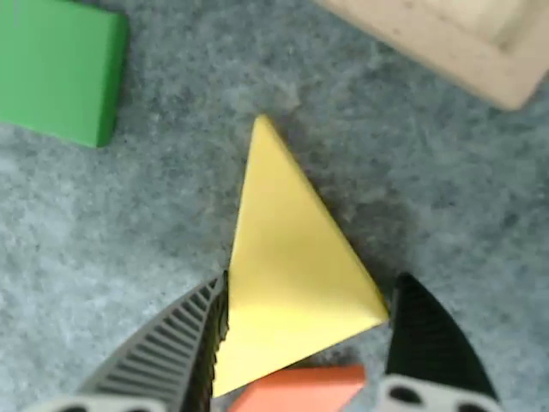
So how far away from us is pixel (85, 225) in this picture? 13.1 cm, roughly.
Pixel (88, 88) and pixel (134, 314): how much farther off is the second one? Around 3.8 cm deeper.
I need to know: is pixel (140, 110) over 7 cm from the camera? Yes
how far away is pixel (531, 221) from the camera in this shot Depth: 11.1 cm.
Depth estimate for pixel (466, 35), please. It's about 9.2 cm away.
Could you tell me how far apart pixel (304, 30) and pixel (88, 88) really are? ~5.9 cm
